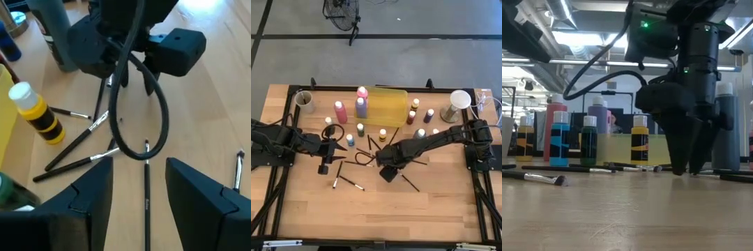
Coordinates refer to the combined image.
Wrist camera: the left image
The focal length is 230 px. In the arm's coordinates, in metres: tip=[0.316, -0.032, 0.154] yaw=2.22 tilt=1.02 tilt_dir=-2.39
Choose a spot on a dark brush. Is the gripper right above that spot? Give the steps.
Dark brush: pixel (146, 185)
Spot straight below the gripper: (154, 239)
Offset right in the picture ≈ -0.003 m
Offset up in the picture ≈ 0.057 m
Picture right, in the arm's axes = (cos(yaw), sin(yaw)) = (cos(2.22), sin(2.22)) = (-0.605, 0.797)
Picture up, in the arm's axes = (-sin(yaw), cos(yaw)) = (-0.797, -0.605)
Move = offset right × picture right + offset up × picture up = -0.003 × (-0.605, 0.797) + 0.057 × (-0.797, -0.605) = (-0.044, -0.037) m
Target = tip + move = (0.316, -0.032) + (-0.044, -0.037) = (0.272, -0.069) m
Length of the move = √((-0.044)² + (-0.037)²) = 0.057 m
Lined up (within 0.02 m)? 0.057 ≥ 0.02, so no
